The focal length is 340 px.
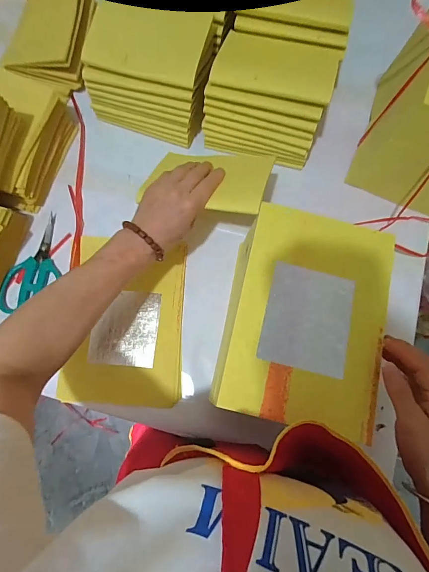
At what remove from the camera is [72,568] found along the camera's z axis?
0.512ft

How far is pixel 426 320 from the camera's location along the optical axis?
1305 mm

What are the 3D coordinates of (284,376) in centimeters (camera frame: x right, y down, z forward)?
(6.9, 8.9, 33.1)

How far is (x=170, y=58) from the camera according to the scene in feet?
1.48

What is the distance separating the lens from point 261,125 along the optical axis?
48.1 cm

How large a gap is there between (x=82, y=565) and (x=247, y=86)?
0.50 metres

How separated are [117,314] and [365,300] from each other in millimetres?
318

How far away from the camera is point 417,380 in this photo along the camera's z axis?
12.47 inches

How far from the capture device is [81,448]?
1.24m

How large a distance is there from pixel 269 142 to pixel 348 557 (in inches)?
18.91

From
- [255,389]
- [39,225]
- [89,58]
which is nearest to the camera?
[255,389]

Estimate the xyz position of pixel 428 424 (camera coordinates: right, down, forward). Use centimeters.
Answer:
(19.0, 12.3, 29.7)

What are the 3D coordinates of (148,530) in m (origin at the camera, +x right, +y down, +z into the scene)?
(-0.036, 0.132, 0.181)

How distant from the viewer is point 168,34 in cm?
45.6

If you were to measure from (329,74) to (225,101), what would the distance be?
14.0 centimetres

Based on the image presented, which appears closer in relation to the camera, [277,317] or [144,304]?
[277,317]

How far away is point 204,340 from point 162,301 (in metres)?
0.08

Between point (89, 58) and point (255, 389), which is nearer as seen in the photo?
point (255, 389)

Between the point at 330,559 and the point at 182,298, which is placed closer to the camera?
the point at 330,559

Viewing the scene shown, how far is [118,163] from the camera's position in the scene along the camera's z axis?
53.2 centimetres

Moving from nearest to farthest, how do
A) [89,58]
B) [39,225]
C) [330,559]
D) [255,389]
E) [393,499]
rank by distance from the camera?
[330,559] < [393,499] < [255,389] < [89,58] < [39,225]

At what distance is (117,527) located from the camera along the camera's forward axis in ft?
0.60

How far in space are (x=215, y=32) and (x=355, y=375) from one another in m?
0.50
